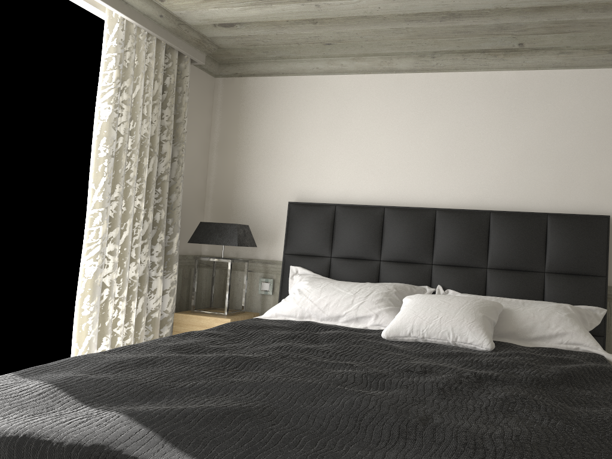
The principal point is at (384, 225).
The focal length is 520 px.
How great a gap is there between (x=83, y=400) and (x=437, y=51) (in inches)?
127

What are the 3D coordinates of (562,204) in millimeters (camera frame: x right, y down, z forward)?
(1286, -155, 3763)

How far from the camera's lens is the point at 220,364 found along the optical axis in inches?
82.7

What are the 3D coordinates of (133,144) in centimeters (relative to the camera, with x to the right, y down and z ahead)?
(-167, -54, 349)

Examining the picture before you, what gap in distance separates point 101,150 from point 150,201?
518 millimetres

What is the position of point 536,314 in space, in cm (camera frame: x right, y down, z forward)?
(92, 54, 316)

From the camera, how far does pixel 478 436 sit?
144 cm

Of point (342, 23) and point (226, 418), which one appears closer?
point (226, 418)

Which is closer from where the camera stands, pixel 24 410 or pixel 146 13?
pixel 24 410

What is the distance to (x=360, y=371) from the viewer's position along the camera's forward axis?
83.2 inches

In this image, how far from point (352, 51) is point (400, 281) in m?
1.79

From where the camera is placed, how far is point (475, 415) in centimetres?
167

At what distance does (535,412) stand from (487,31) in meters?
2.61

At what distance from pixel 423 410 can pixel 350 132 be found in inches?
114

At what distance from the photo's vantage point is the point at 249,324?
10.2 ft

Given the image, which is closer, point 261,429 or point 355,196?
point 261,429

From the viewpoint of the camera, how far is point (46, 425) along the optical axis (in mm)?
1333

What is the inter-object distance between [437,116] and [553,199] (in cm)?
107

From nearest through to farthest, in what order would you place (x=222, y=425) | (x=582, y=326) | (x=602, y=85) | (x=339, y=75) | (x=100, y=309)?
(x=222, y=425), (x=582, y=326), (x=100, y=309), (x=602, y=85), (x=339, y=75)

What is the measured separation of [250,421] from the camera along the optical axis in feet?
4.83

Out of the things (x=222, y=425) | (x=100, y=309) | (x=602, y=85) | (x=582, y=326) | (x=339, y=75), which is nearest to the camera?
(x=222, y=425)

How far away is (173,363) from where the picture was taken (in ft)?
6.75

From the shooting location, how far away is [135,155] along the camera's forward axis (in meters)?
3.50
